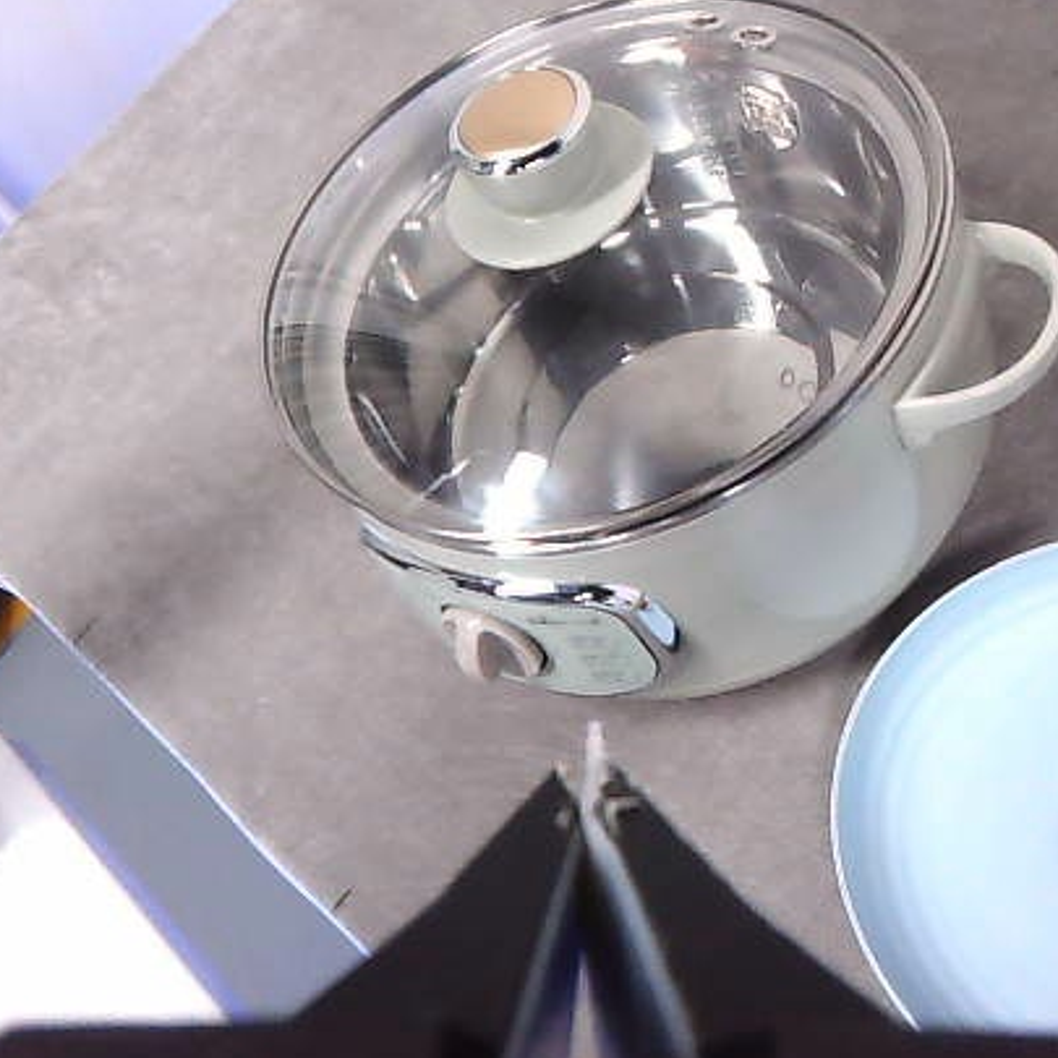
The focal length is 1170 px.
- For my lab report, what is the width of the lid at x=518, y=343? No need to be exact. Say it as you would aloud.
- Twenty-four centimetres
- Estimate the distance between the camera and the lid at x=518, y=343. No need to be exact. Say it as you would aloud.
- Fifty-one centimetres
